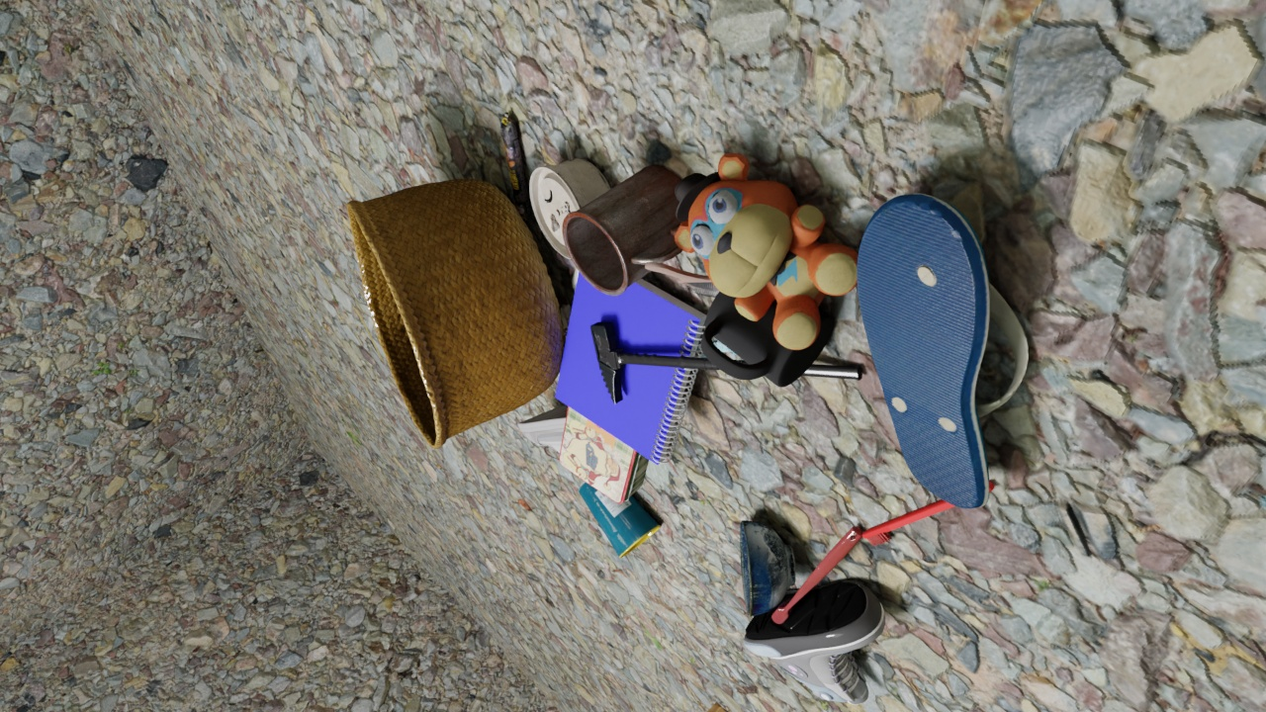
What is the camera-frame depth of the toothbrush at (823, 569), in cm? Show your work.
Edge pixels: (860, 528), (774, 621)
Physical size across the view ≈ 14.4 cm
Apparent size = sqrt((860 - 774)^2 + (621 - 528)^2) = 127 px
Focal length ≈ 910 px
Depth = focal length * physical size / apparent size = 910 * 14.4 / 127 = 103.2 cm
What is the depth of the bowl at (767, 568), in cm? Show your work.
Edge pixels: (754, 521), (759, 614)
Physical size across the view ≈ 11.3 cm
Apparent size = sqrt((759 - 754)^2 + (614 - 521)^2) = 93 px
Depth = focal length * physical size / apparent size = 910 * 11.3 / 93 = 110.6 cm
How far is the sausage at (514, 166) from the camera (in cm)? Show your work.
Edge pixels: (509, 111), (526, 222)
Physical size across the view ≈ 13.2 cm
Apparent size = sqrt((526 - 509)^2 + (222 - 111)^2) = 112 px
Depth = focal length * physical size / apparent size = 910 * 13.2 / 112 = 107.2 cm
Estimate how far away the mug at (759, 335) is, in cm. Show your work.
Edge pixels: (702, 331), (830, 341)
Physical size across the view ≈ 11.4 cm
Apparent size = sqrt((830 - 702)^2 + (341 - 331)^2) = 128 px
Depth = focal length * physical size / apparent size = 910 * 11.4 / 128 = 81.0 cm
